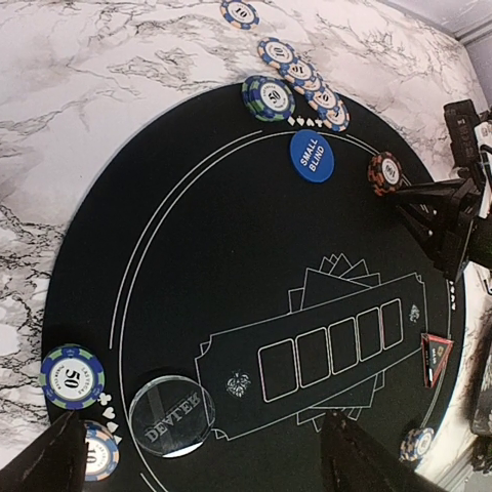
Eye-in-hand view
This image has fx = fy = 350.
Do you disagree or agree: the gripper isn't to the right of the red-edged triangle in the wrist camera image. agree
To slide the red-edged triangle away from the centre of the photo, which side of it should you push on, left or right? left
